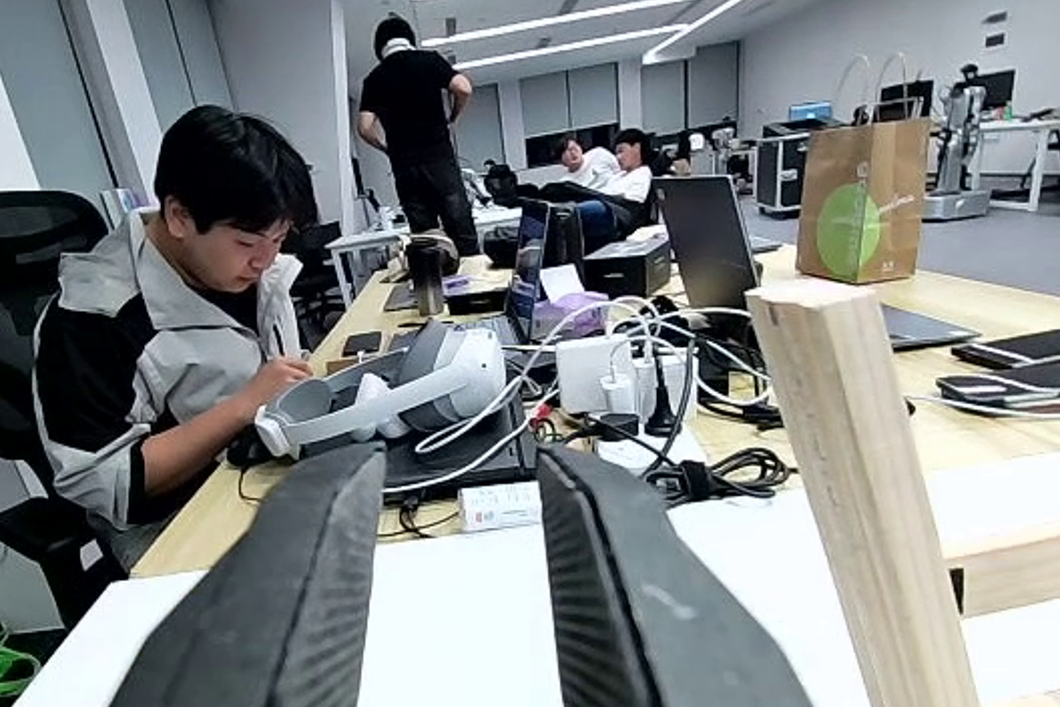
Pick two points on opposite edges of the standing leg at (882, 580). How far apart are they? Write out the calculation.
Physical span ≈ 3.4 cm
Edge pixels: (838, 594), (944, 562)
Apparent span = √((944 - 838)² + (594 - 562)²) = 111 px
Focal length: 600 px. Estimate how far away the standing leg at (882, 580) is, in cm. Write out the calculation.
Distance = focal length × physical span / apparent span = 600 × 3.4 / 111 = 18.4 cm
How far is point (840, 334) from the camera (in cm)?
16.1
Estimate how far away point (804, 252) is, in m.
1.273
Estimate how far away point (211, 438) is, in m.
0.869
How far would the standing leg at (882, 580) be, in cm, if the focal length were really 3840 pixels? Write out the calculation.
Distance = focal length × physical span / apparent span = 3840 × 3.4 / 111 = 117.6 cm
